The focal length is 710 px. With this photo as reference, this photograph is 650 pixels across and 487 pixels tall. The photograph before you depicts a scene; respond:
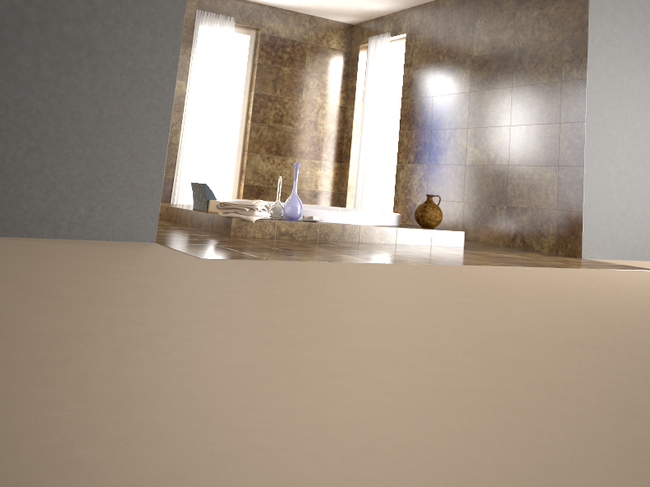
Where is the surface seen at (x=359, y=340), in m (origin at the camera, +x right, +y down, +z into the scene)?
(0.09, 0.22, 1.80)

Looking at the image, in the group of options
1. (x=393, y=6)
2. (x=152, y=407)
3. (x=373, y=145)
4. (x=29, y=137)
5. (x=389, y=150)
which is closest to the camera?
(x=152, y=407)

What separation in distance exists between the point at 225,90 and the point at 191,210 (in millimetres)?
2892

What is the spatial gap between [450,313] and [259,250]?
184cm

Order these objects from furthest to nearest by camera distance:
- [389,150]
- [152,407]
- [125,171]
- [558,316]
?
[389,150] → [125,171] → [558,316] → [152,407]

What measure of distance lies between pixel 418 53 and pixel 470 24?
0.87 meters

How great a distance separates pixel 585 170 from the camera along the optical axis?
557 cm

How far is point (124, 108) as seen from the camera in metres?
3.79

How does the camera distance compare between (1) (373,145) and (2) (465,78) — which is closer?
(2) (465,78)

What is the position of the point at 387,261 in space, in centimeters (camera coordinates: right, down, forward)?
(34, 9, 394)

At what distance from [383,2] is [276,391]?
694 cm

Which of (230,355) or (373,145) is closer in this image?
(230,355)

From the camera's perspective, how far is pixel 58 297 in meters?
2.07

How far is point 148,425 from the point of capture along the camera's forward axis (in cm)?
109

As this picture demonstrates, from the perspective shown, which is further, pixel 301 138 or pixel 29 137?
pixel 301 138

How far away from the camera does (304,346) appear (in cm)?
169

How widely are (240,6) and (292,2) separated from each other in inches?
24.1

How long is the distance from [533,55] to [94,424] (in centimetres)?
570

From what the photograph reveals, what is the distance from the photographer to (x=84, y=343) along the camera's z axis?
1.55 m

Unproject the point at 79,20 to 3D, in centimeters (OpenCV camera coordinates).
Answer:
(-129, -115, 362)

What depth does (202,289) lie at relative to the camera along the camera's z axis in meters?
2.43

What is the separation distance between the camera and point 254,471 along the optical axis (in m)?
0.96

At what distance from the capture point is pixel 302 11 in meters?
8.29
